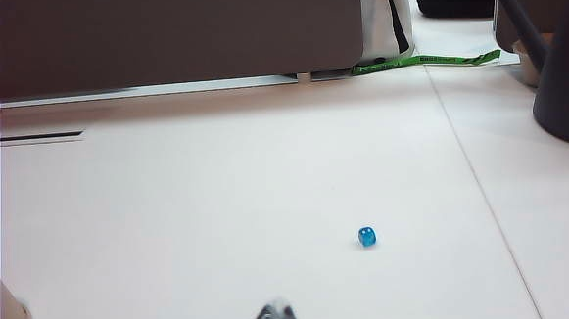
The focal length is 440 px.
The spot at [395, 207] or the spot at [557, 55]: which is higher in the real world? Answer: the spot at [557, 55]
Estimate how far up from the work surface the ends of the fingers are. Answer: about 7.2 inches
